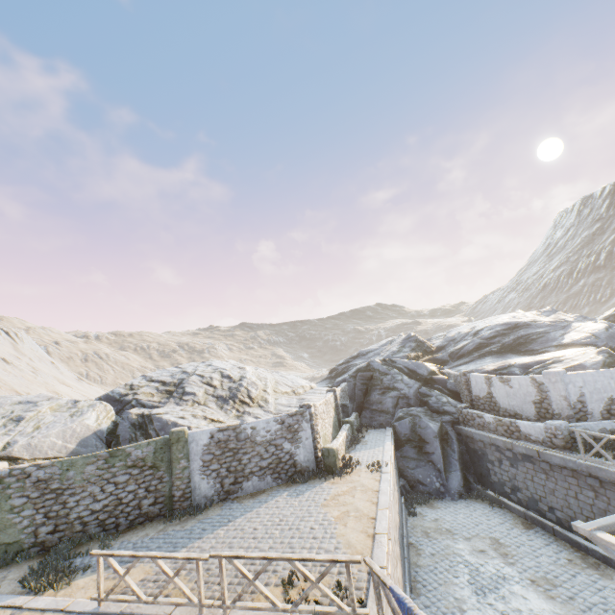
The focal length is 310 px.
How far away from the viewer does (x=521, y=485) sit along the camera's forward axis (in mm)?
14609

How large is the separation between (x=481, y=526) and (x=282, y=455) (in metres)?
9.77

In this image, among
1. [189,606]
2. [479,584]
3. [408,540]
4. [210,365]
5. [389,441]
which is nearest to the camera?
[189,606]

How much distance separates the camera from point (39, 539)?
1092cm

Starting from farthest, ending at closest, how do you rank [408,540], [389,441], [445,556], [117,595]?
[389,441] → [408,540] → [445,556] → [117,595]

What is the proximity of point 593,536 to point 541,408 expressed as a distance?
24.7ft

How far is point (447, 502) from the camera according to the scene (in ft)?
55.0

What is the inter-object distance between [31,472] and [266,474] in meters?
8.78

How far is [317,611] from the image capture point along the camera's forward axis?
6.25m

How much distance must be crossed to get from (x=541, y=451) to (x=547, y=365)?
29.9ft

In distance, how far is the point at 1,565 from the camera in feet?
33.6

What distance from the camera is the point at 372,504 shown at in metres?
10.9

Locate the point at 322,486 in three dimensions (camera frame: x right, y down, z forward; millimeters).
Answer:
(629, 7567, 12984)

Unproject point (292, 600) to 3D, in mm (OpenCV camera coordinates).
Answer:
(-327, 6427, 6754)

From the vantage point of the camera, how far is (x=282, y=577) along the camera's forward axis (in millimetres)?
7777

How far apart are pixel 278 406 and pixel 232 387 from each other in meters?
3.81

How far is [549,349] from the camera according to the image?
24719mm

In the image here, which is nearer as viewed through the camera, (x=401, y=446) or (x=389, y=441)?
(x=389, y=441)

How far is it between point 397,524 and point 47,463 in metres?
13.4

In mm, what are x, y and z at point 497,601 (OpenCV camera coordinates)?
(6210, 9607, 10062)

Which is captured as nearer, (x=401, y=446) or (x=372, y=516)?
(x=372, y=516)

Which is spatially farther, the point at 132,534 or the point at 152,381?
the point at 152,381

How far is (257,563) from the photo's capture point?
847 centimetres
